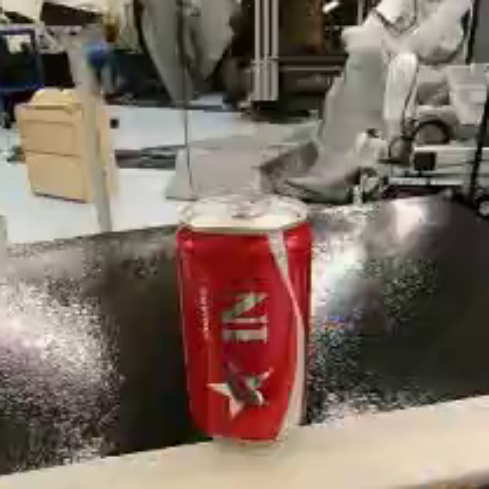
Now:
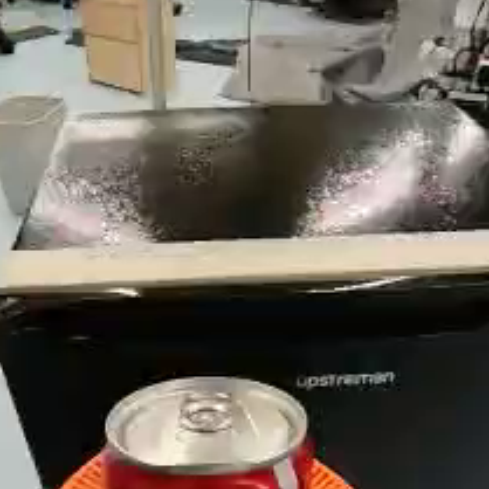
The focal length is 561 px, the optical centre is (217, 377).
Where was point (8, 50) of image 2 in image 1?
out of view
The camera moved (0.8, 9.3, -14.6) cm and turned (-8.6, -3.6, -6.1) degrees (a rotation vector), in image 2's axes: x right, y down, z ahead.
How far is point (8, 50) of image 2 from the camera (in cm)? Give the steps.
In image 1: out of view, so can't triangulate
Depth by eye ≈ 451.3 cm
